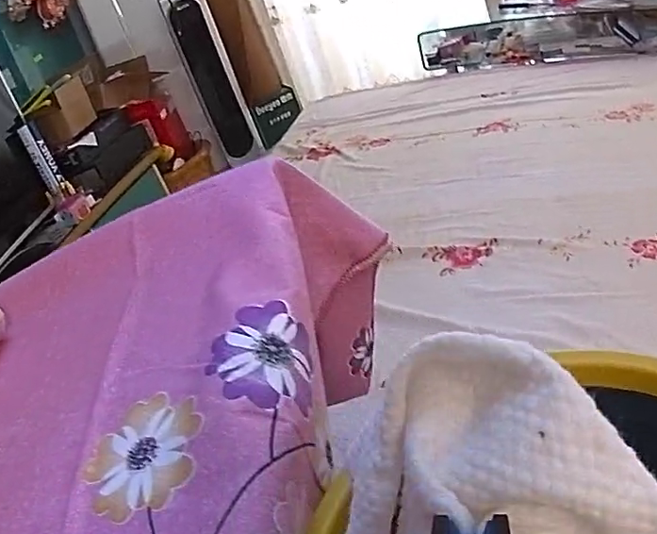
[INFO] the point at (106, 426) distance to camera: 0.29 m.
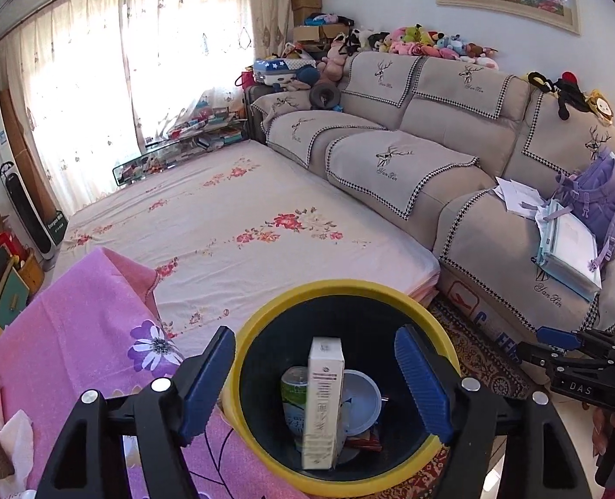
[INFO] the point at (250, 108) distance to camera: 2.06 m.
